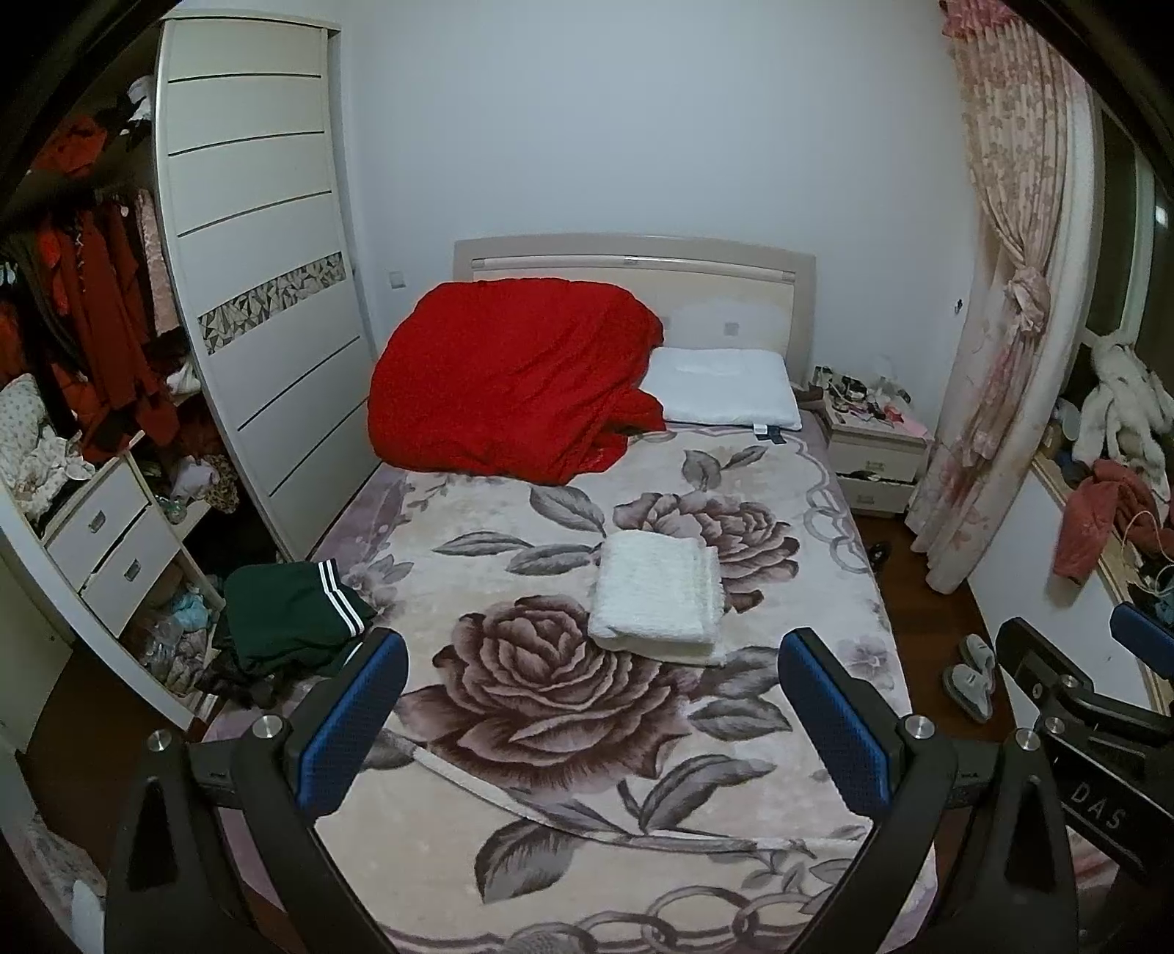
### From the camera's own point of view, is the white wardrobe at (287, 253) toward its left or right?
left

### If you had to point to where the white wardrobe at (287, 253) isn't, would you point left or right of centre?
right

